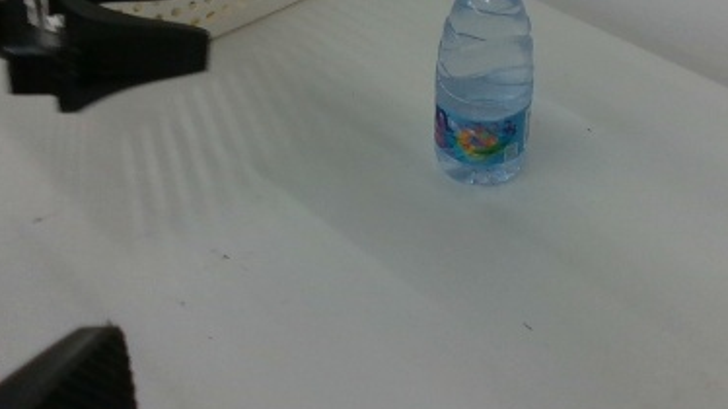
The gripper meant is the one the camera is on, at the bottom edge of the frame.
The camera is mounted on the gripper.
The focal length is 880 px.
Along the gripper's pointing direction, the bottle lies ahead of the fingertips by 17 inches.
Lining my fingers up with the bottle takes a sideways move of 1 inch to the right.
